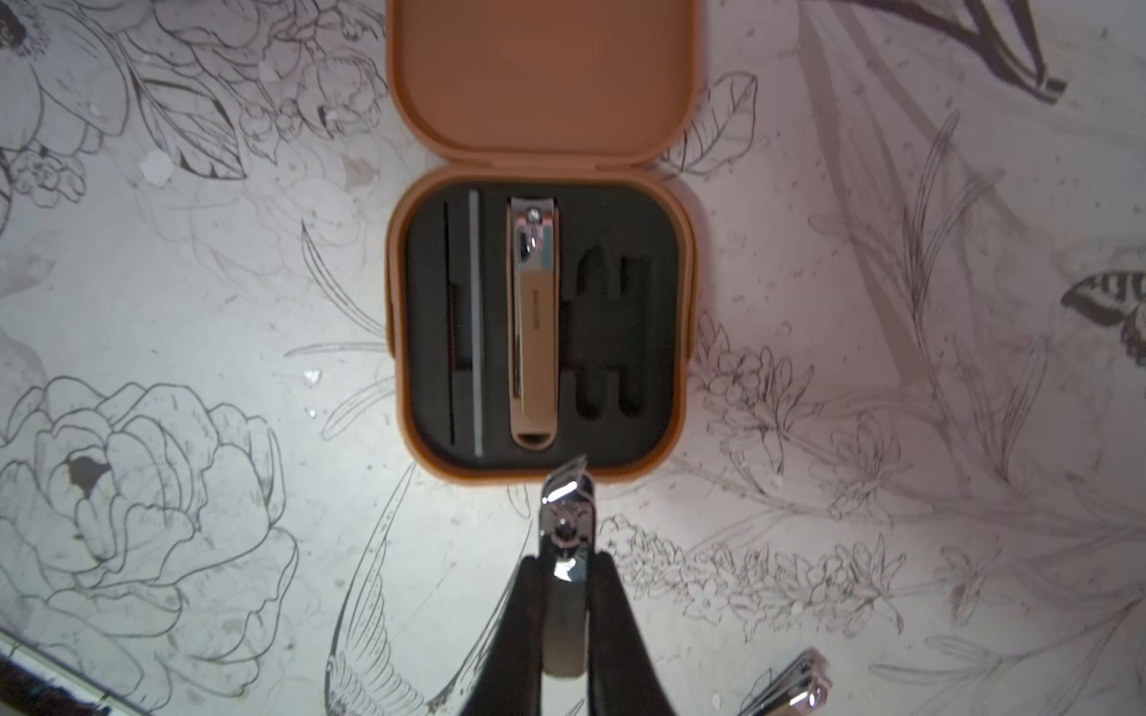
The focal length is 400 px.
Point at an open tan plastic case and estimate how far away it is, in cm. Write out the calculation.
Pixel: (545, 81)
Edge pixels: (387, 241), (694, 241)
Size in the image = 694 − 387 = 307 px
Actual size ≈ 10.6 cm
Distance from the camera = focal length × actual size ÷ size in the image = 400 × 10.6 ÷ 307 = 13.8 cm
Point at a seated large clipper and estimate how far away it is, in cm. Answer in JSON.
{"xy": [534, 323], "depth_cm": 14.4}
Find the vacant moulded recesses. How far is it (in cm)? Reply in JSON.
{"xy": [586, 346], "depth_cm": 15.3}
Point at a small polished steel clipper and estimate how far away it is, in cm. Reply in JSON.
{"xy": [565, 538], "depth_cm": 8.6}
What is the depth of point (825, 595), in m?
0.184
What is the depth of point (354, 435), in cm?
16.2
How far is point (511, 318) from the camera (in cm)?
14.6
